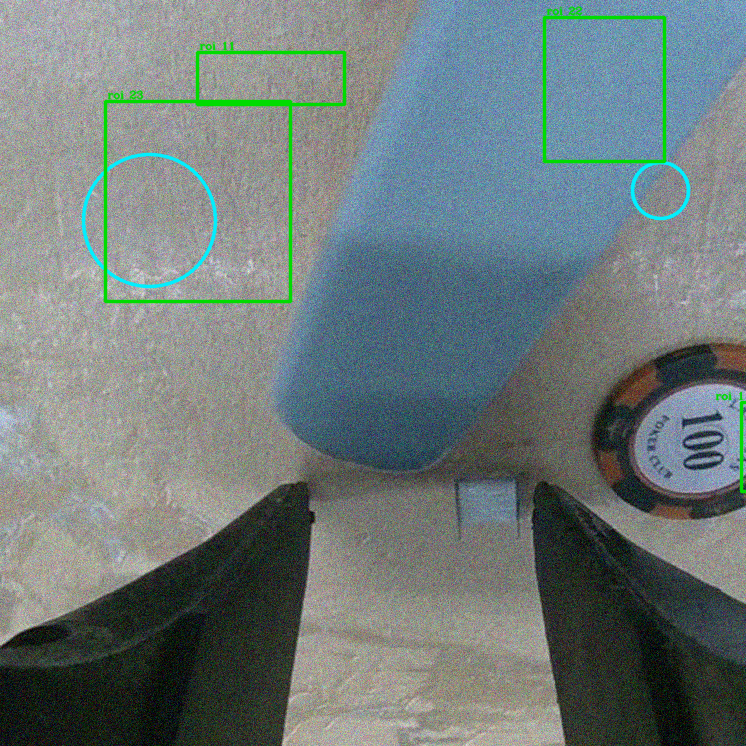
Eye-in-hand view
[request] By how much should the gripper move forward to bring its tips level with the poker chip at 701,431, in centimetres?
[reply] 1.0 centimeters
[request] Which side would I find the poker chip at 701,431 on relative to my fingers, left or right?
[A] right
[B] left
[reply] A
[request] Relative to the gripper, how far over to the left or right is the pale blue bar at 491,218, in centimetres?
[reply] Right by 0.9 centimeters
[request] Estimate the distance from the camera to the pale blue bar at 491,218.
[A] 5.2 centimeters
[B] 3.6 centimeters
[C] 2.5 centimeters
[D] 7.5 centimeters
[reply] D
